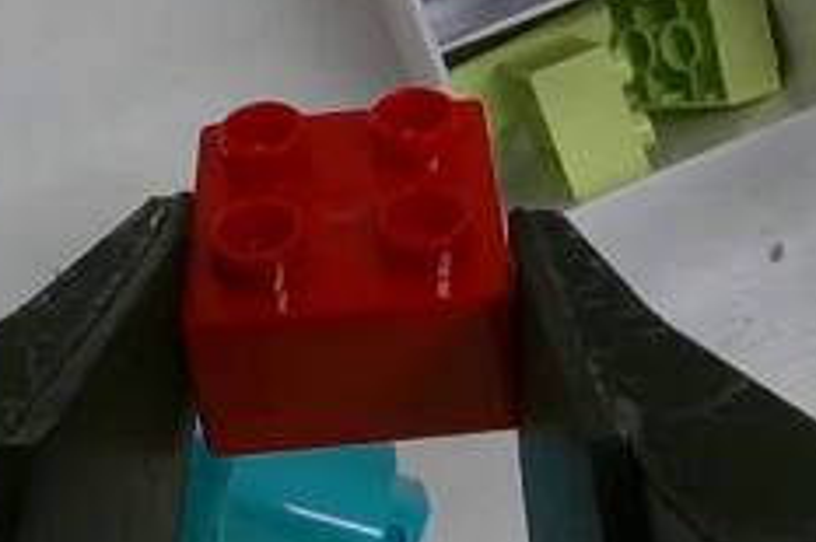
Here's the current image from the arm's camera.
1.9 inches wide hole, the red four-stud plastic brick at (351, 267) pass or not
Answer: Yes.
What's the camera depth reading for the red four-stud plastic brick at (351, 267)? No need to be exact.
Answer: ~5 inches.
